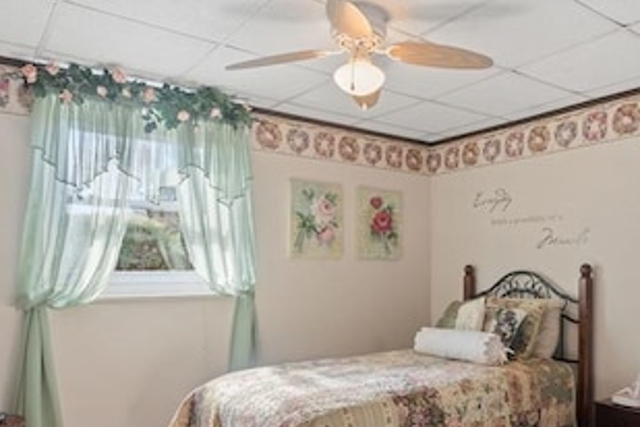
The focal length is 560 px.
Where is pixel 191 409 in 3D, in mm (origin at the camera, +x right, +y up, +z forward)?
(-657, -1050, 2989)

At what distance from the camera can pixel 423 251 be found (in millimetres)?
4783

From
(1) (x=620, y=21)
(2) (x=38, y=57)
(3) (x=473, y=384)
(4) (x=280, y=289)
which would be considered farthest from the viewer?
(4) (x=280, y=289)

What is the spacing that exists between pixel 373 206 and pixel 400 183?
36 centimetres

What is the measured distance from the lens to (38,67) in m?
3.43

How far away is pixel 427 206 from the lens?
4847mm

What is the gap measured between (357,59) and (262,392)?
62.1 inches

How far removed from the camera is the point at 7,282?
3315mm

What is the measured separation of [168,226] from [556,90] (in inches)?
102

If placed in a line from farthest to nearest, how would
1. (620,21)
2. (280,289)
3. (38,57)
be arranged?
(280,289), (38,57), (620,21)

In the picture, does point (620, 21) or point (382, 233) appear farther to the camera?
point (382, 233)

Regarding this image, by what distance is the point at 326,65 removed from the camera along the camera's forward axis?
3140 mm

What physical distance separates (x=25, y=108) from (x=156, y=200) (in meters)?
0.81

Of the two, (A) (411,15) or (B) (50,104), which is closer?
(A) (411,15)

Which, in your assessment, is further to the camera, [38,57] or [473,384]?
[38,57]

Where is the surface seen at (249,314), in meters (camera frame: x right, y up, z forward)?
(-0.45, -0.70, 3.82)

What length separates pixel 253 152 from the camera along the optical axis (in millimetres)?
4064

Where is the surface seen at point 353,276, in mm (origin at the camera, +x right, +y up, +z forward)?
(290, -520, 4407)

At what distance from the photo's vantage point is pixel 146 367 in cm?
358

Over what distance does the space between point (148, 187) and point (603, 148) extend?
9.50ft

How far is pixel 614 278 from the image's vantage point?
10.8 ft

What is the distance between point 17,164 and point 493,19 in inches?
104

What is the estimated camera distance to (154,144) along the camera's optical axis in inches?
146
